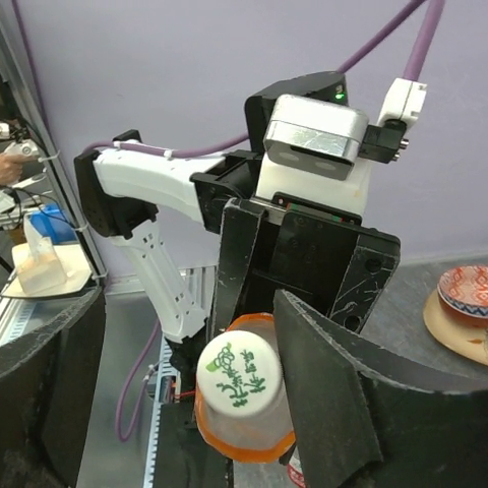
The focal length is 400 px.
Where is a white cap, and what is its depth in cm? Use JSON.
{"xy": [239, 365], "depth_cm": 13.4}
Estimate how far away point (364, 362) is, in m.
0.082
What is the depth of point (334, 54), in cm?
67.5
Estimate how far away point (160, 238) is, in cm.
57.6
